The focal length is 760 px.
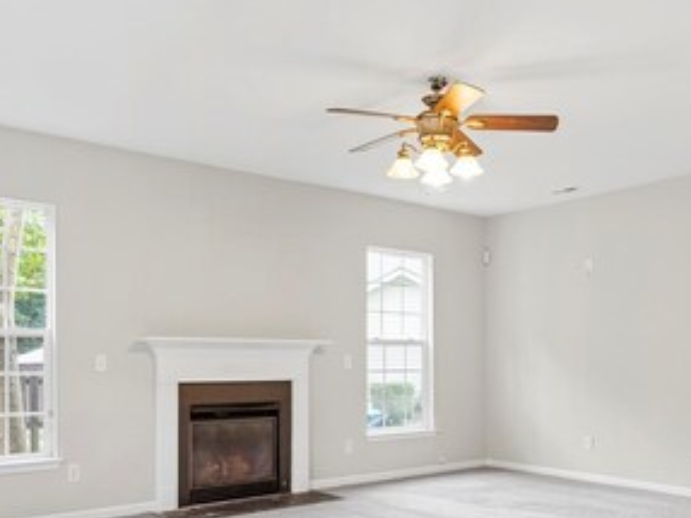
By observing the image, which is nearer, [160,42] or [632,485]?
[160,42]

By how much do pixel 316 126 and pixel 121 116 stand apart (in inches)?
49.8

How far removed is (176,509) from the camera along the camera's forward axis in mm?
5582

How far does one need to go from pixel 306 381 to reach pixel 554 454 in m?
2.67

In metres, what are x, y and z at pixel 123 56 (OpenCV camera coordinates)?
(-1.15, -1.03, 4.06)

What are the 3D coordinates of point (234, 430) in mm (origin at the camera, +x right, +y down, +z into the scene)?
(-904, 1395, 6057)

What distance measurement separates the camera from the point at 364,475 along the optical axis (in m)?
6.93

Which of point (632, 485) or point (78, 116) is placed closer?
point (78, 116)

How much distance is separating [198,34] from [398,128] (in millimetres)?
1819

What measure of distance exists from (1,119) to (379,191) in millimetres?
3321

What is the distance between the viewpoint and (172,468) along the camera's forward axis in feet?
18.5

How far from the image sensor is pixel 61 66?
418 centimetres

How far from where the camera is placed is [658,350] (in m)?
6.66

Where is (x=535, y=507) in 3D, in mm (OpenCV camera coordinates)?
(1461, 1920, 5769)

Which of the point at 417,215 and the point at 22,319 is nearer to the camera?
the point at 22,319

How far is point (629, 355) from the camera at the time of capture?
6.86m

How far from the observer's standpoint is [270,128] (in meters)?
5.25

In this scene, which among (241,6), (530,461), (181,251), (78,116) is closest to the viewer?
(241,6)

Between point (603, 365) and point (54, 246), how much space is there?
4.86 meters

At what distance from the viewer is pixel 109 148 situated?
5678mm

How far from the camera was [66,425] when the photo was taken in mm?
5201

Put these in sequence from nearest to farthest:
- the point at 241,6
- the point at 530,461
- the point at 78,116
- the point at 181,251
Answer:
the point at 241,6 < the point at 78,116 < the point at 181,251 < the point at 530,461

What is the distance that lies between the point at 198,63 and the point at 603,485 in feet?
16.6
